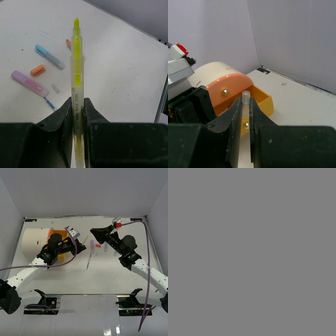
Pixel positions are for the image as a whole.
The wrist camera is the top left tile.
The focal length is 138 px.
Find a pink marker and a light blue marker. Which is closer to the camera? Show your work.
Pink marker: pixel (30, 83), depth ≈ 38.7 cm
Light blue marker: pixel (49, 56), depth ≈ 44.0 cm
Depths: 38.7 < 44.0
Closer to the camera: pink marker
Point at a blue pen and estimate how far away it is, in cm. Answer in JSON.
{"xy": [49, 104], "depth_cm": 38.4}
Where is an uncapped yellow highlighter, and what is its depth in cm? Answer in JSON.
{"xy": [76, 66], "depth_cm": 9.7}
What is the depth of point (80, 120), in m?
0.12
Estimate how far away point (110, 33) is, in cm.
56.9
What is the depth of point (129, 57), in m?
0.53
